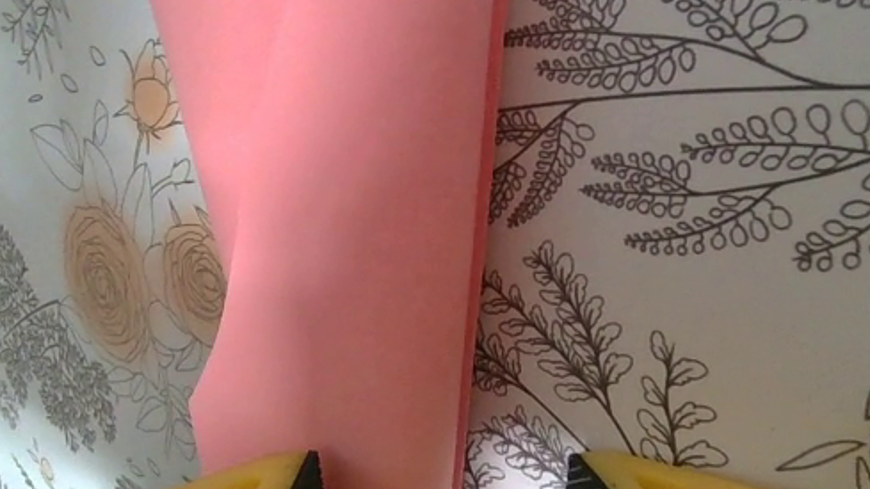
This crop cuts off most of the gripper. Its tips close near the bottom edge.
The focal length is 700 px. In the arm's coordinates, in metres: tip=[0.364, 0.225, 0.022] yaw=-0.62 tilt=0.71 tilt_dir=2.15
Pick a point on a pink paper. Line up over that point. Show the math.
Pink paper: pixel (331, 16)
Spot straight below the gripper: (493, 448)
Offset right in the picture ≈ -0.021 m
Offset up in the picture ≈ 0.062 m
Picture right, in the arm's axes = (cos(yaw), sin(yaw)) = (cos(-0.62), sin(-0.62)) = (0.814, -0.581)
Picture up, in the arm's axes = (-sin(yaw), cos(yaw)) = (0.581, 0.814)
Move = offset right * picture right + offset up * picture up = -0.021 * (0.814, -0.581) + 0.062 * (0.581, 0.814) = (0.019, 0.063) m
Goal = tip + move = (0.364, 0.225) + (0.019, 0.063) = (0.383, 0.288) m
Length of the move = sqrt(0.019^2 + 0.063^2) = 0.066 m
Lined up before the move (within 0.02 m)? 0.066 >= 0.02, so no
